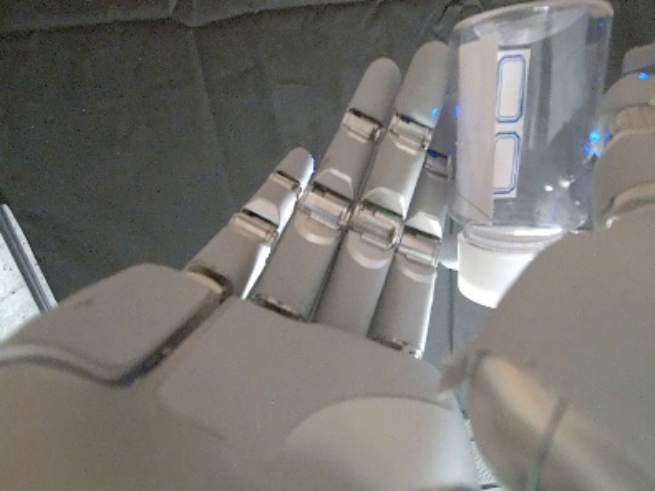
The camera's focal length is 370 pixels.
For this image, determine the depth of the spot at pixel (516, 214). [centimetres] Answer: roughly 10.7 centimetres
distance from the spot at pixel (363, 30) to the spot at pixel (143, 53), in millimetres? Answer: roughly 326 millimetres
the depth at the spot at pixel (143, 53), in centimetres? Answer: roughly 57.0 centimetres
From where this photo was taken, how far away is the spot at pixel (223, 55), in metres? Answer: roughly 0.563 metres
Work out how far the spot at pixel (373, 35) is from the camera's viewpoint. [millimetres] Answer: roughly 538 millimetres
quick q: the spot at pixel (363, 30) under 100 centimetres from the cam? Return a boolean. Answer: true
